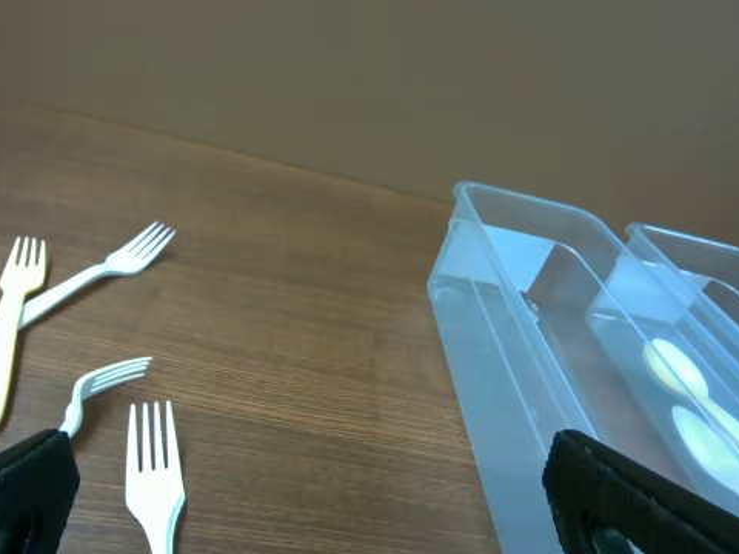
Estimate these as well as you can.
How far off is the white fork from whoever took this picture?
=> 10.0 inches
What's the lateral misalignment of the white fork relative to the jaws?
=> 3.1 inches left
